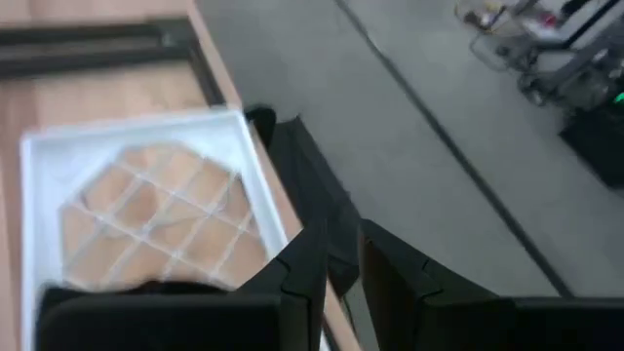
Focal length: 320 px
(1) does the camera sit more than 0.4 ft from point x=76, y=136
Write 1 for yes and 0 for no.
Solution: 1
(2) does the camera sit more than 6.7 ft from the square black plate located at x=303, y=190
Write 1 for yes and 0 for no.
Solution: 0
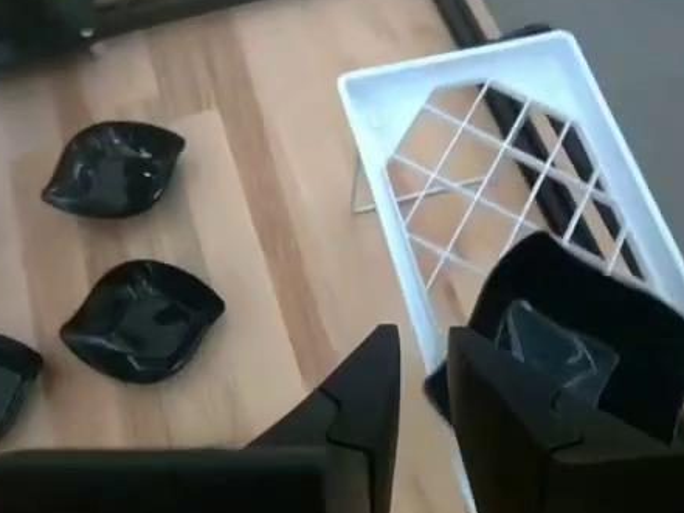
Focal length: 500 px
(3) does the camera sit more than 0.6 ft from point x=385, y=487
Write 1 for yes and 0 for no.
Solution: 0
(4) does the camera sit more than 0.27 ft from point x=552, y=318
Write 1 for yes and 0 for no.
Solution: 1
